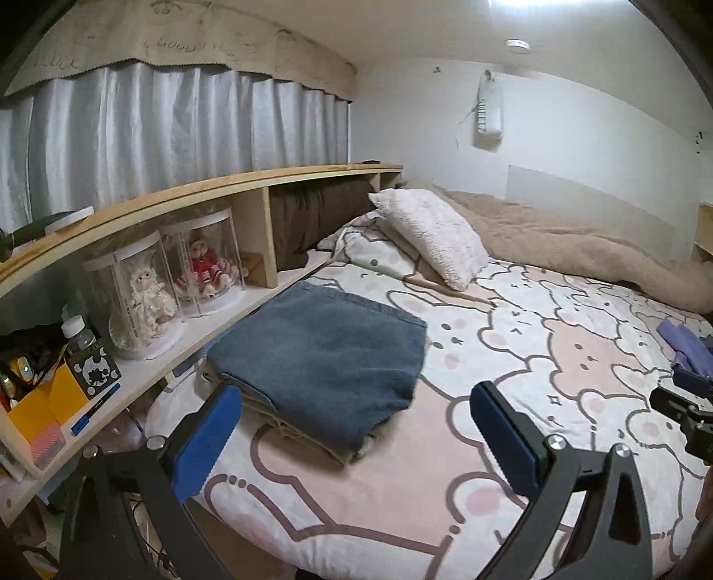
Query: How far do you reckon the point at [326, 259] is from the wooden shelf at pixel [187, 196]?
[a] 87.8 centimetres
[b] 50.7 centimetres
[c] 29.3 centimetres
Result: b
Query: How far from the camera would you say the point at [321, 225] is?
[a] 81.9 centimetres
[b] 44.7 centimetres
[c] 149.9 centimetres
Result: a
Query: Is it the point at [326, 259] or the point at [366, 88] that's closer to the camera?
[a] the point at [326, 259]
[b] the point at [366, 88]
Result: a
Query: Work out which of the point at [364, 183] and the folded blue garment at pixel [321, 352] is closer to the camera.
[a] the folded blue garment at pixel [321, 352]
[b] the point at [364, 183]
Result: a
Query: Camera distance of the point at [244, 157]?
[a] 383.5 centimetres
[b] 132.6 centimetres
[c] 225.5 centimetres
[d] 78.0 centimetres
Result: d
Query: What is the Euclidean distance between the point at [364, 183] and the folded blue garment at pixel [321, 352]?
[a] 337.2 centimetres
[b] 82.1 centimetres
[c] 166.4 centimetres
Result: b
Query: Who's closer to the camera, the wooden shelf at pixel [187, 196] or the point at [345, 479]?
[a] the wooden shelf at pixel [187, 196]
[b] the point at [345, 479]
Result: b
